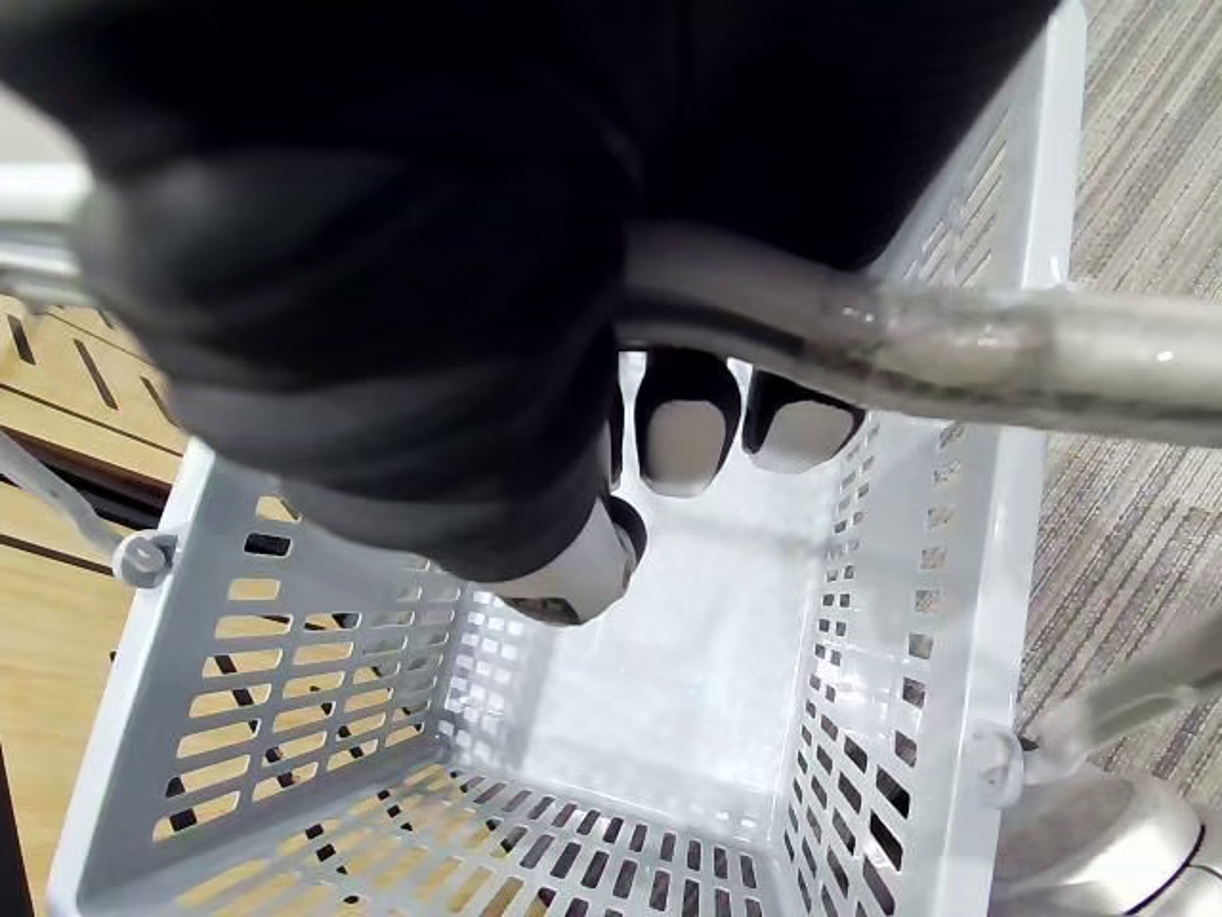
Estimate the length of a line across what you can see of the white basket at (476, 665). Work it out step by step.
Real size: about 27.0 cm
Edges: (115, 665), (1018, 665)
Size in pixels = 1018 - 115 = 903 px
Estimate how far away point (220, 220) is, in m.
0.042
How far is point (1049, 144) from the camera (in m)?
0.152
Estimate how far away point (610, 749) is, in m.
0.338
